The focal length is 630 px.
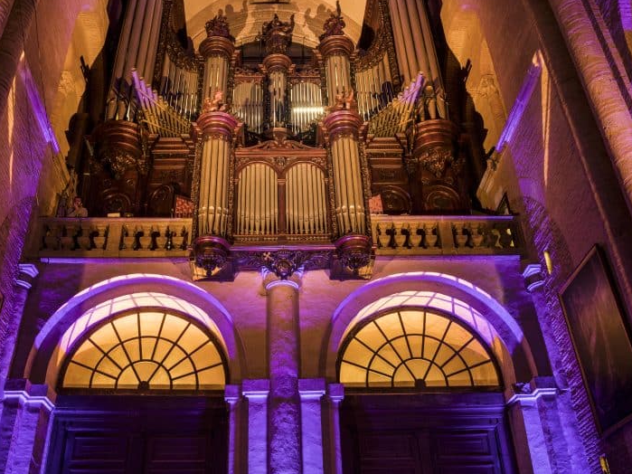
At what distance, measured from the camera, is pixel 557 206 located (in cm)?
796

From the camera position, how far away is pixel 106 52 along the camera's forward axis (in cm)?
1209

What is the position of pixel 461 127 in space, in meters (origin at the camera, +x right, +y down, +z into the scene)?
(2.61, -1.98, 11.49)

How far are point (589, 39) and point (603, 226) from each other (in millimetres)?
2069

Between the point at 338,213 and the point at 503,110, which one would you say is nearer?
the point at 338,213

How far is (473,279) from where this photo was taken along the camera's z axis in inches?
349

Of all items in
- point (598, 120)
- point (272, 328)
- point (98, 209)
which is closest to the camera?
point (598, 120)

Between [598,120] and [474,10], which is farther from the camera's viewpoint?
[474,10]

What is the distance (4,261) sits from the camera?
7.72m

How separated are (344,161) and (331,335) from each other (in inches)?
99.5

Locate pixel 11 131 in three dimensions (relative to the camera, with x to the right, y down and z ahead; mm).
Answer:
(-3879, -1339, 7801)

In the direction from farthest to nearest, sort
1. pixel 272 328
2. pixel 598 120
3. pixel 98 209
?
1. pixel 98 209
2. pixel 272 328
3. pixel 598 120

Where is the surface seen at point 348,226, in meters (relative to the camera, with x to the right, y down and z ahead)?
(0.43, -0.14, 8.46)

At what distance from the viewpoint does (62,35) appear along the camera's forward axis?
31.4 feet

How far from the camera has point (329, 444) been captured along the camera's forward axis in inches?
300

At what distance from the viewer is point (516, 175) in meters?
9.31

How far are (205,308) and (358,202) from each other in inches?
99.7

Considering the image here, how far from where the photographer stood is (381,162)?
37.2ft

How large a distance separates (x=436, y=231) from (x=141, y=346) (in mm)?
4536

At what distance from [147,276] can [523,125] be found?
560 cm

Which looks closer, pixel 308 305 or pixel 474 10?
pixel 308 305

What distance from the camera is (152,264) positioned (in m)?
8.66

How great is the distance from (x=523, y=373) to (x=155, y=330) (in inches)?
197
